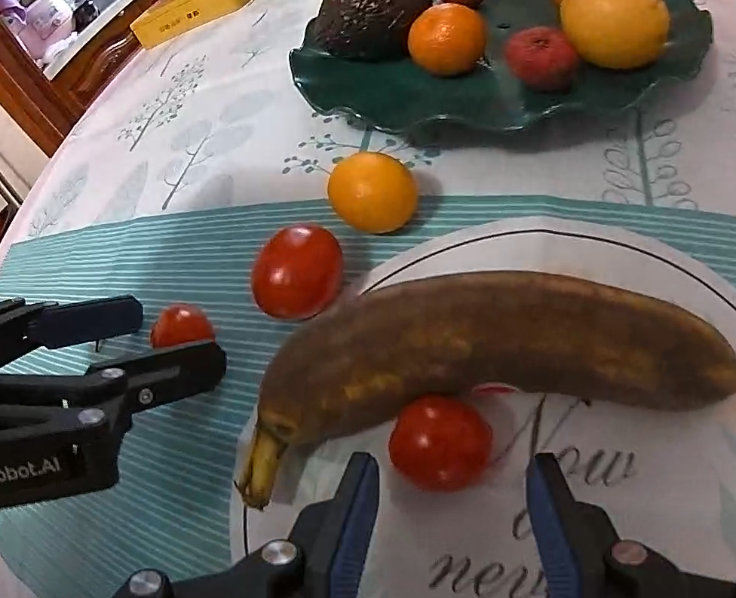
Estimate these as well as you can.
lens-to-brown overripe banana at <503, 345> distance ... 11.1 centimetres
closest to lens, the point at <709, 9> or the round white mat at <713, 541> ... The round white mat at <713, 541>
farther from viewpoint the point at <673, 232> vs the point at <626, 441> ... The point at <673, 232>
